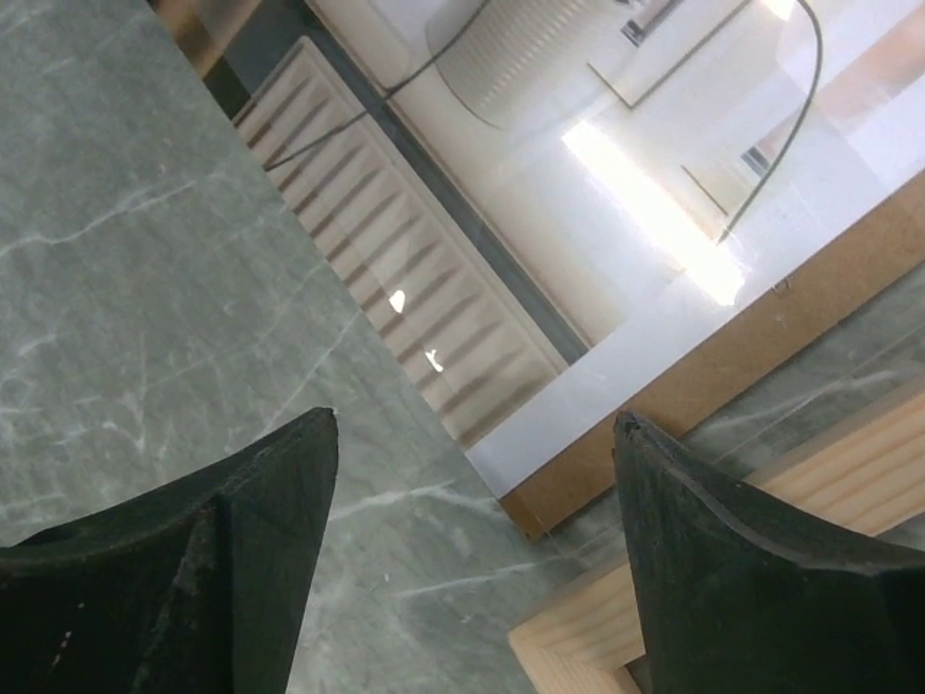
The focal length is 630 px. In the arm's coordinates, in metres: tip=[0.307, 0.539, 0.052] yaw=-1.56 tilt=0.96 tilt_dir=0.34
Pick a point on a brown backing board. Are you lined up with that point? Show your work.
Brown backing board: at (798, 326)
Where the gripper would land if lowered vertically: (521, 412)
Gap right in the image: about 0.070 m
Gap up in the image: about 0.023 m
Image right, in the arm's axes = (cos(yaw), sin(yaw)) = (cos(-1.56), sin(-1.56)) = (0.011, -1.000)
Image up, in the arm's axes = (-sin(yaw), cos(yaw)) = (1.000, 0.011)
Move = gap right * image right + gap up * image up = 0.070 * (0.011, -1.000) + 0.023 * (1.000, 0.011) = (0.024, -0.070) m
Target = tip + move = (0.307, 0.539) + (0.024, -0.070) = (0.331, 0.469) m
Distance to move = sqrt(0.024^2 + (-0.070)^2) = 0.074 m
Lined up (within 0.02 m)? 0.074 >= 0.02, so no
